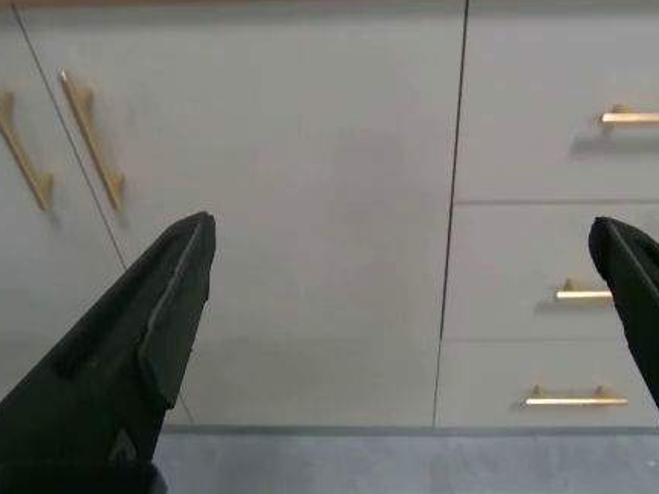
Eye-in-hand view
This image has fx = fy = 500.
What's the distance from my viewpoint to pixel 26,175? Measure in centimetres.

52.3 centimetres.

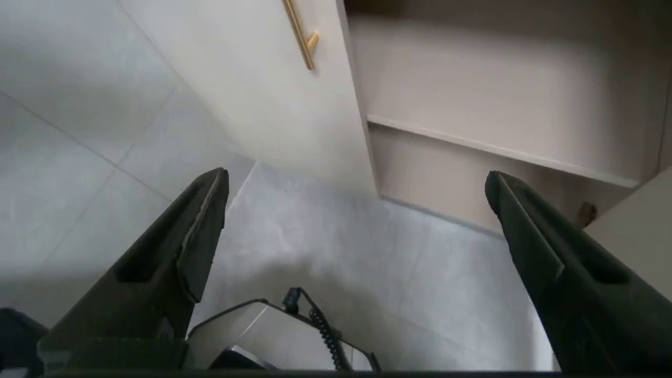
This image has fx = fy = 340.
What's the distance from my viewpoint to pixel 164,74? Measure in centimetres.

64.9 centimetres.

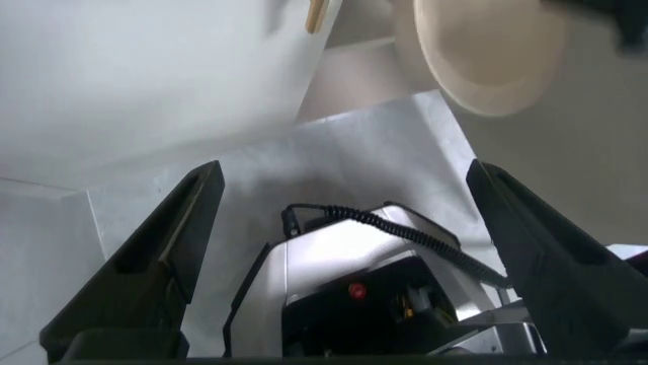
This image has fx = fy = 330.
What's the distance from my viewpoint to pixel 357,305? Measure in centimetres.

54.7 centimetres.

